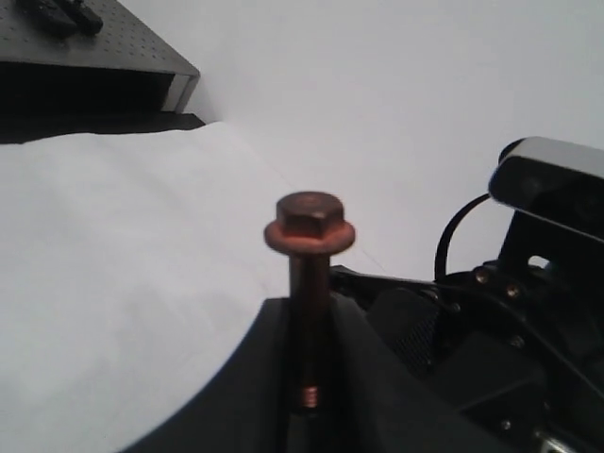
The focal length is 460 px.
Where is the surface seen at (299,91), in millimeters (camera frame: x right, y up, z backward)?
(-5, 182, -733)

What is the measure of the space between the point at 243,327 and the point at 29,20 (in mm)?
478

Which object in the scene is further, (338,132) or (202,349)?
(338,132)

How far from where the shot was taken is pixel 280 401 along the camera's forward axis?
3.35 inches

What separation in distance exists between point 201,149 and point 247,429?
2.197 ft

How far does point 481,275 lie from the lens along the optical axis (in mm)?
189

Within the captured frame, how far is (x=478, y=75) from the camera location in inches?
24.01

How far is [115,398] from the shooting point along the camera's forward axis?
34.4 centimetres

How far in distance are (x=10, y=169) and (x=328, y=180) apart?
436mm

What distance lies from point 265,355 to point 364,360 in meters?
0.018

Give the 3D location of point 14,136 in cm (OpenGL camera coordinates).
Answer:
(-32.0, 7.8, -52.4)

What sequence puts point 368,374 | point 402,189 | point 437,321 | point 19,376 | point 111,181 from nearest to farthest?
point 368,374 → point 437,321 → point 19,376 → point 111,181 → point 402,189

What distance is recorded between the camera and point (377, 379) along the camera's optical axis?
7.9cm

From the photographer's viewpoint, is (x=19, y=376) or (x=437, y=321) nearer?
(x=437, y=321)

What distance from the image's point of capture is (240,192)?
66.9 centimetres

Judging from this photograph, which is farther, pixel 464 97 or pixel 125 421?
pixel 464 97

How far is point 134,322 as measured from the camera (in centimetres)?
40.4

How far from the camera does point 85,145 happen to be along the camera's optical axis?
557mm

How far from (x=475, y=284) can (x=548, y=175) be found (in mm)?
50

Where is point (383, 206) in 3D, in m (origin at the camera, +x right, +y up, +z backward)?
(0.124, 0.000, -0.715)

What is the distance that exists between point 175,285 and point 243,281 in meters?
0.086

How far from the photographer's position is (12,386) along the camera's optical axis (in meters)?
0.312

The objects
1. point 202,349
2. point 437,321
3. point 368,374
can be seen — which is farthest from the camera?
point 202,349
